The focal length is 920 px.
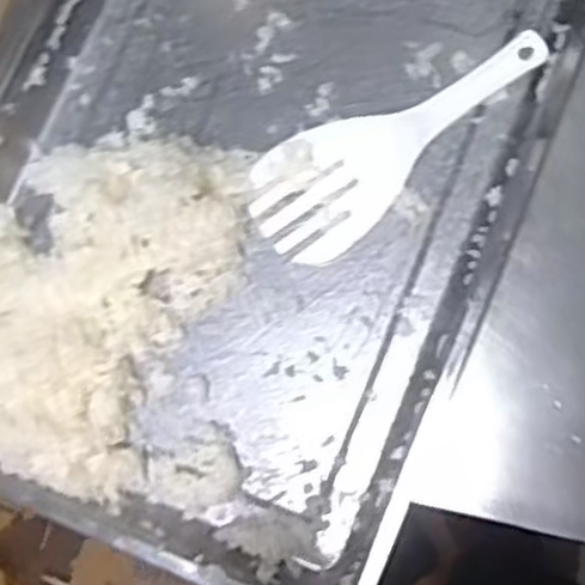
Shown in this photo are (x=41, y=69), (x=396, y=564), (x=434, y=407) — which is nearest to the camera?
(x=434, y=407)

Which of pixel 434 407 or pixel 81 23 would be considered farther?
pixel 81 23

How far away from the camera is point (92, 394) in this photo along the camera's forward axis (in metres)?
0.665

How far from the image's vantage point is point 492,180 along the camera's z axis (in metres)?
0.681

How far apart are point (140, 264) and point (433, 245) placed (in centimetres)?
21.3

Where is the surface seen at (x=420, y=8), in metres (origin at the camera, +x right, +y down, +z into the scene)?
(0.100, -0.222, 0.705)

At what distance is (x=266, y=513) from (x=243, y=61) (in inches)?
13.27

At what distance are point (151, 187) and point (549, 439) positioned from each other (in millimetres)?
333

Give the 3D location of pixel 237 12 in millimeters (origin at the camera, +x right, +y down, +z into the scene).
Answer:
(-42, -219, 722)

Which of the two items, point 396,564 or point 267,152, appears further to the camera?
point 396,564

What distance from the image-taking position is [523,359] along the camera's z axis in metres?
0.659

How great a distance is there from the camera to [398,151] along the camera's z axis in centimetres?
68.3

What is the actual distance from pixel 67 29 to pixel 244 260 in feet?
0.755

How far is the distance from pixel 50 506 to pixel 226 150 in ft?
0.902

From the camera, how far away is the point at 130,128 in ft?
2.361

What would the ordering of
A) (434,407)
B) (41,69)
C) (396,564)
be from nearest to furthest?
(434,407) < (41,69) < (396,564)

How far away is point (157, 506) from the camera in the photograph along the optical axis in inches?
26.49

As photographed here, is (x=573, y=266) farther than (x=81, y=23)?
No

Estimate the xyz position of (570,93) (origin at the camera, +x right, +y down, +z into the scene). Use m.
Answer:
(0.206, -0.148, 0.661)

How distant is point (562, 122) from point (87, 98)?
0.365 m

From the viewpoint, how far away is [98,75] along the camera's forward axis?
0.730 meters

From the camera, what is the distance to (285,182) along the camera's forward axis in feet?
2.219

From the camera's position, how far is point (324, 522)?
662mm
